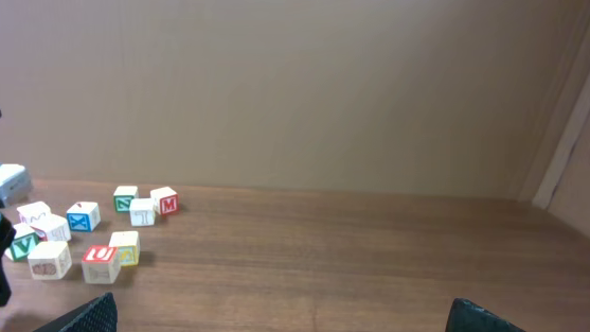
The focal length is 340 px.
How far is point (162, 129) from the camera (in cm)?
59.3
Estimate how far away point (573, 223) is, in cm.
61.1
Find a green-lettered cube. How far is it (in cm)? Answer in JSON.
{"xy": [27, 239], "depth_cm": 40.5}
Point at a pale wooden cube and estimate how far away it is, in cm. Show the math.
Pixel: (50, 262)
Endpoints: (49, 241), (49, 279)
Apparent size = 279 − 241 = 38 px
Physical size ≈ 4.2 cm
Distance from the camera = focal length × physical size ÷ apparent size = 340 × 4.2 ÷ 38 = 37.6 cm
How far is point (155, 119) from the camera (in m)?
0.586
